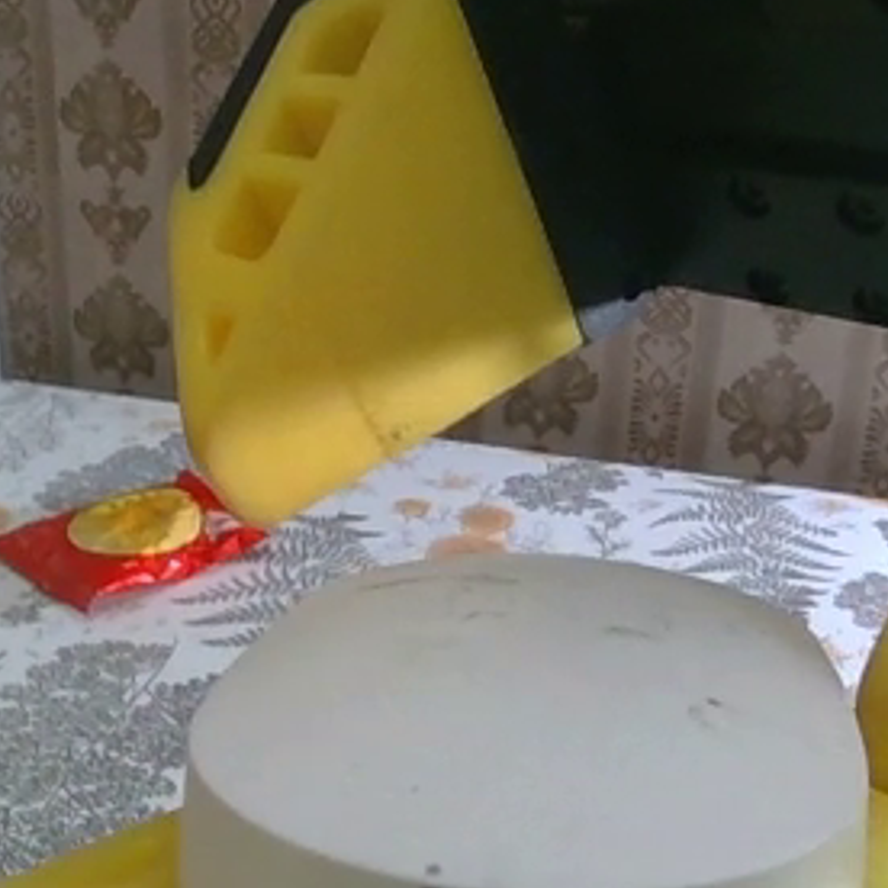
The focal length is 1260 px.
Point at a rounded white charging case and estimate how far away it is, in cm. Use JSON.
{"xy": [529, 812], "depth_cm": 6.0}
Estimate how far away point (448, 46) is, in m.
0.14
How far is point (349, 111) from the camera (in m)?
0.14
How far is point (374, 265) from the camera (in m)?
0.14
